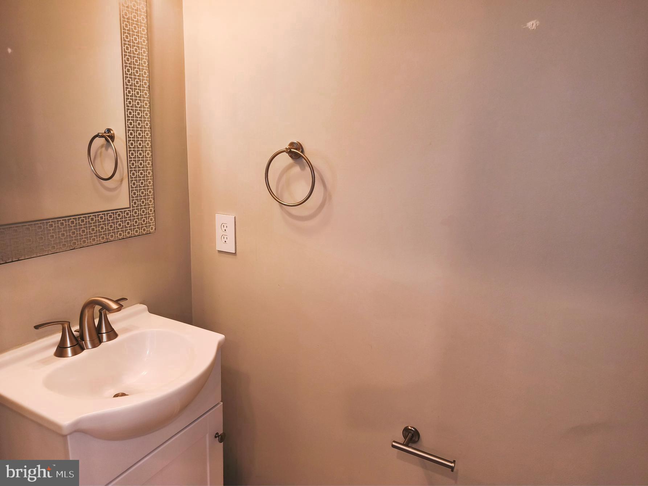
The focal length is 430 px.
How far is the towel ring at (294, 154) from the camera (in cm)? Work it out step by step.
Opposite edges: (292, 141), (292, 207)
Actual size ≈ 19.4 cm
Apparent size = 207 − 141 = 66 px
Depth = focal length × actual size ÷ apparent size = 430 × 19.4 ÷ 66 = 126.4 cm
